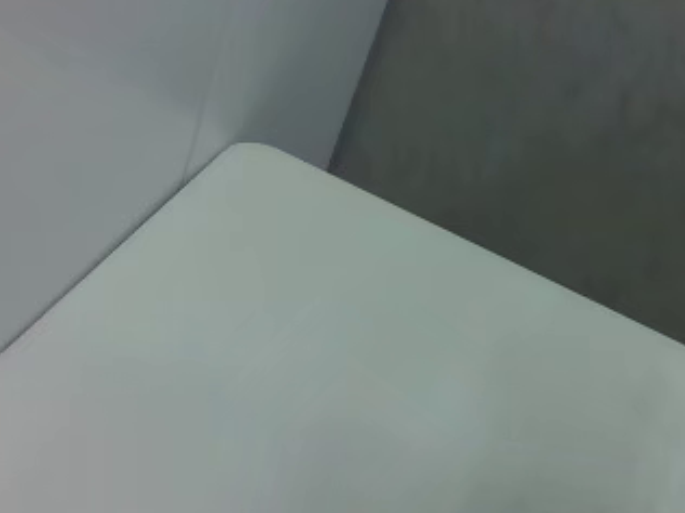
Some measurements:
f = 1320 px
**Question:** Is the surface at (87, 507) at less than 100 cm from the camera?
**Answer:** Yes

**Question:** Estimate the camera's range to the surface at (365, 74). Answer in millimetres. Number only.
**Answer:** 1128

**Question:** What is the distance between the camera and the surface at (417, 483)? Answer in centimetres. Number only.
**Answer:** 64.6

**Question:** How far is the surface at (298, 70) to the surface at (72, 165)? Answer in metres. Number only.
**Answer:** 0.331

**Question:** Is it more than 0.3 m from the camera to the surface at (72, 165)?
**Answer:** Yes

